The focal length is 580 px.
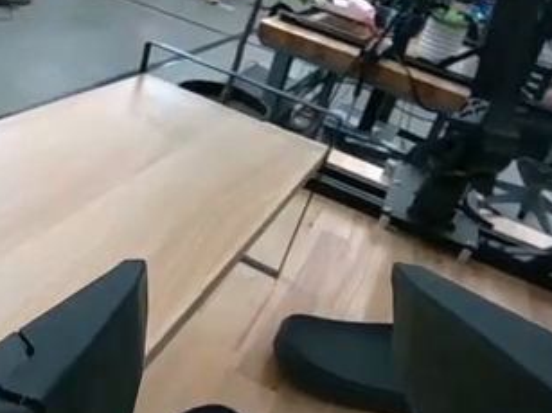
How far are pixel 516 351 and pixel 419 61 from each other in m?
1.81

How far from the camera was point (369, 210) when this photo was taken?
804 mm

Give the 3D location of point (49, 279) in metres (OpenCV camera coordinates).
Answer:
(-0.112, 0.036, 0.280)

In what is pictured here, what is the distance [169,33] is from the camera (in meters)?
4.66

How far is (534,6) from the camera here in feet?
2.14

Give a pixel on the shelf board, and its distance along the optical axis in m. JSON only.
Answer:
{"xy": [42, 203], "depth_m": 0.331}

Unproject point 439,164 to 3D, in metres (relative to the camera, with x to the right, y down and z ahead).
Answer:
(0.207, -0.055, 0.766)

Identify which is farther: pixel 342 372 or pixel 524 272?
pixel 524 272

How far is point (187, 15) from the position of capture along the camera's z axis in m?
5.25

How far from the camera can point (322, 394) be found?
0.48 m

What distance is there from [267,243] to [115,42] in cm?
378.2

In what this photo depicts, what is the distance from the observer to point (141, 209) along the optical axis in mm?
360

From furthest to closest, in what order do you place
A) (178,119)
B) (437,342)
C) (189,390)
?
(178,119) > (189,390) > (437,342)

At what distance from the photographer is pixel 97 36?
402.0 centimetres

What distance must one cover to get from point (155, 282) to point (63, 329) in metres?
0.23

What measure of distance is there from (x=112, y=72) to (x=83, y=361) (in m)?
3.68

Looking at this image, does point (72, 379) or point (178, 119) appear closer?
point (72, 379)

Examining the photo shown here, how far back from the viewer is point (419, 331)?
0.09m
